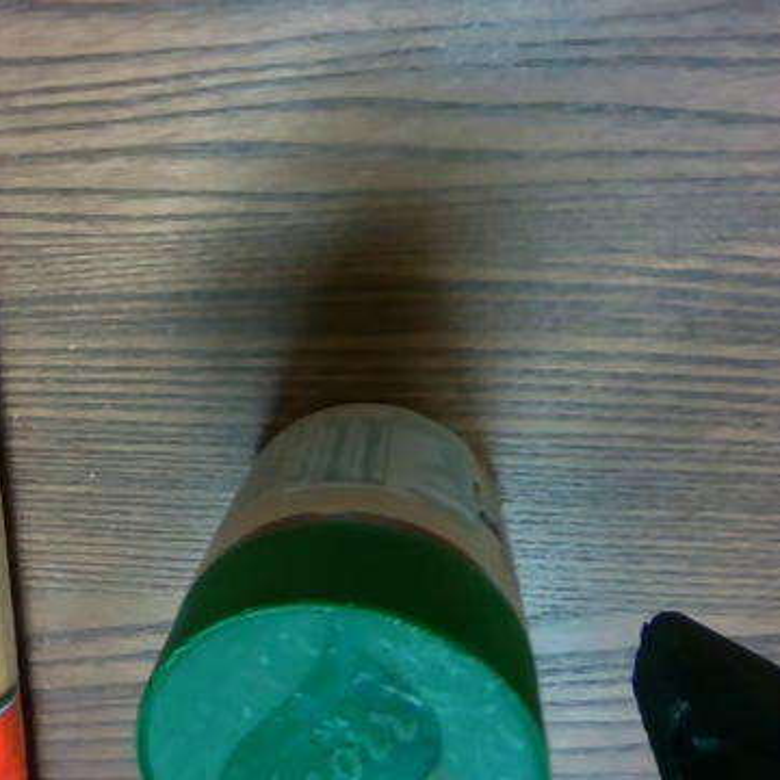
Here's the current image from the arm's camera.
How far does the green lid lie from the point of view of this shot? 3.8 in
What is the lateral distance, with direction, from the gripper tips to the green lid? 0.2 in to the right
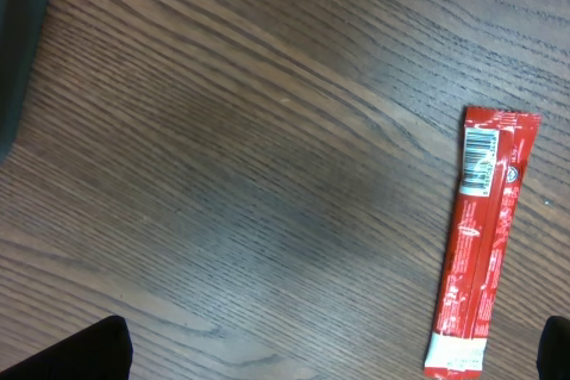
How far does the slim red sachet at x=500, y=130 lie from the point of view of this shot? 7.4 in
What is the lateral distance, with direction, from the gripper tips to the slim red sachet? 3.3 in to the right
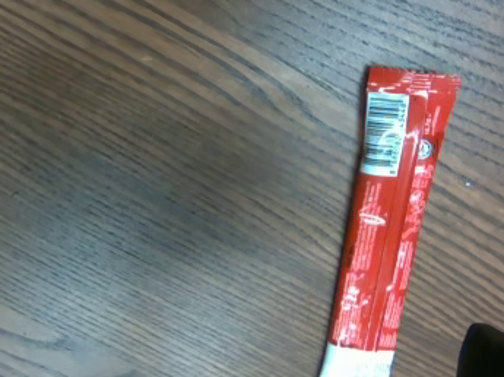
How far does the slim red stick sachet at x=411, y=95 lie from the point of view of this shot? 7.4 in
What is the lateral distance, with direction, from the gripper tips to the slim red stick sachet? 3.3 in to the right
